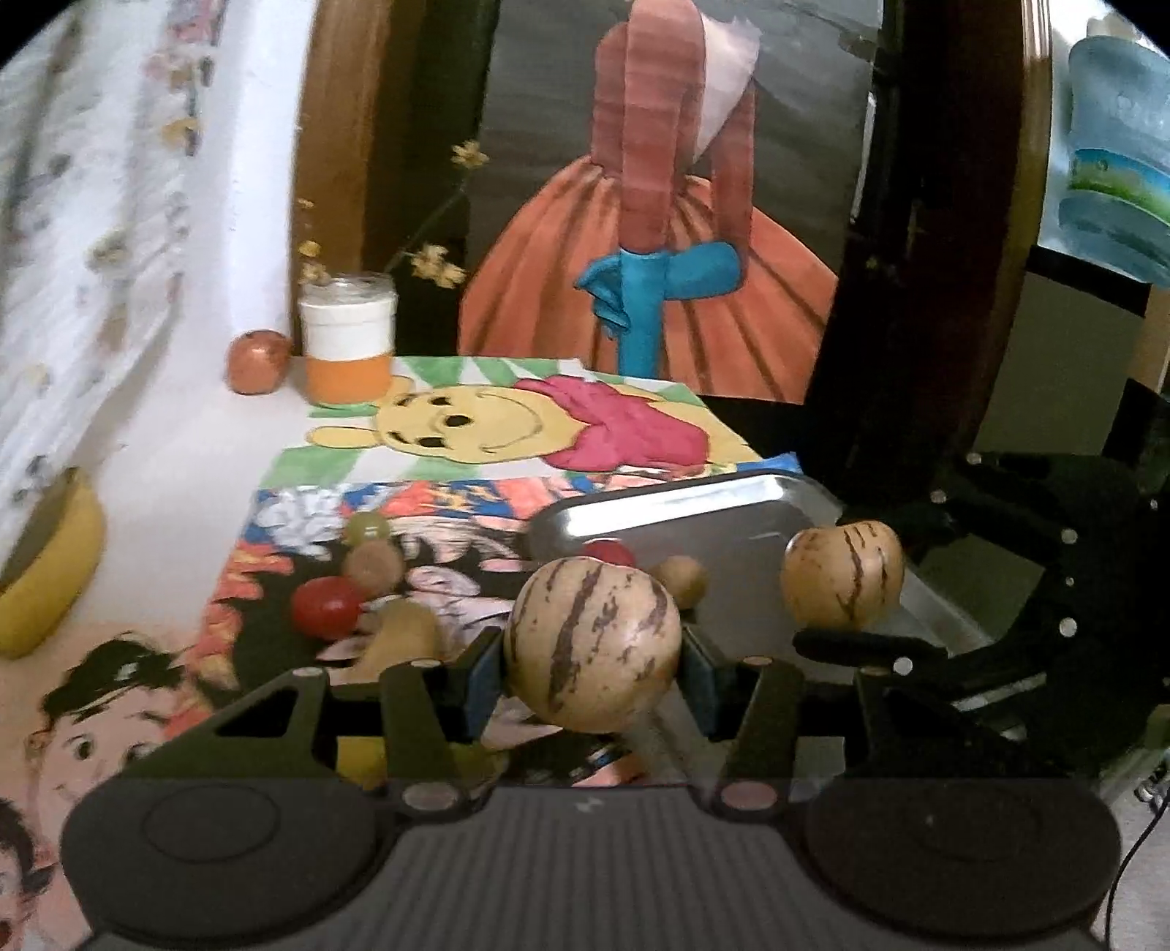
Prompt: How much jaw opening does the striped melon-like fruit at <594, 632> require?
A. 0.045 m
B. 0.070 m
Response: A. 0.045 m

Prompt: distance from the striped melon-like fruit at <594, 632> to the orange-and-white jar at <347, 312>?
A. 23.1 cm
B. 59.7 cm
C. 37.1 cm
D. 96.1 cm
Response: C. 37.1 cm

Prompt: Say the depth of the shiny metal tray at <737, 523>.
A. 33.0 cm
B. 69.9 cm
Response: A. 33.0 cm

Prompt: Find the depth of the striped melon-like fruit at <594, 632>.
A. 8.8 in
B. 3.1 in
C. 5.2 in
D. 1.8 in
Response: C. 5.2 in

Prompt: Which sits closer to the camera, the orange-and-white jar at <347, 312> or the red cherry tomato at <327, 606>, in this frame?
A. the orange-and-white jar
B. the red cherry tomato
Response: B. the red cherry tomato

